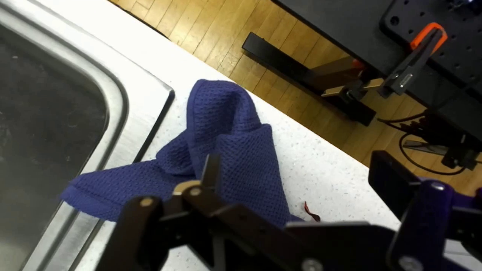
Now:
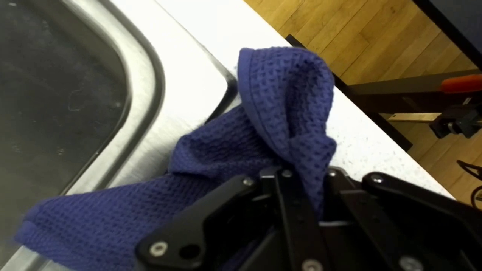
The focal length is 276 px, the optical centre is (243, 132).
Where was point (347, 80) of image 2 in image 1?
[311, 63]
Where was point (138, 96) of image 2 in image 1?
[113, 108]
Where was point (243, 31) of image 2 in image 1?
[171, 58]
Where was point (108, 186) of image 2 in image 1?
[104, 167]
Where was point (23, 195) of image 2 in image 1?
[46, 195]
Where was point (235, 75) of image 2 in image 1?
[171, 86]
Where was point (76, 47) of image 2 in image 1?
[67, 80]
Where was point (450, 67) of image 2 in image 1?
hidden
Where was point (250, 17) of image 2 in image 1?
[174, 49]
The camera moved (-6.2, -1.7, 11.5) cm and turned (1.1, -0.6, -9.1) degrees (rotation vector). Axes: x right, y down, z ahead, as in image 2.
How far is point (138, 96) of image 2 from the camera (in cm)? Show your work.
Match in image 1: (113, 108)
Lens distortion: small
Without the rotation = (113, 108) rotated by (-1.1, 0.6, 9.1) degrees = (122, 94)
Shift in x = 122 - 138 = -16 px
Pixels from centre = 122 - 243 = -121 px
Depth = (focal length * move right - pixels from centre * move ahead) / shift = (276 * (-6.2) - (-121) * 11.5) / (-16) = (-1711.2 - (-1391.5)) / (-16) = -319.7 / (-16) = 20.0 cm
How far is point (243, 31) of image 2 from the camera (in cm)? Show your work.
Match in image 1: (171, 58)
Lens distortion: small
Without the rotation = (171, 58) rotated by (-1.1, 0.6, 9.1) degrees = (187, 54)
Shift in x = 187 - 243 = -56 px
Pixels from centre = 187 - 243 = -56 px
Depth = (focal length * move right - pixels from centre * move ahead) / shift = (276 * (-6.2) - (-56) * 11.5) / (-56) = (-1711.2 - (-644)) / (-56) = -1067.2 / (-56) = 19.1 cm
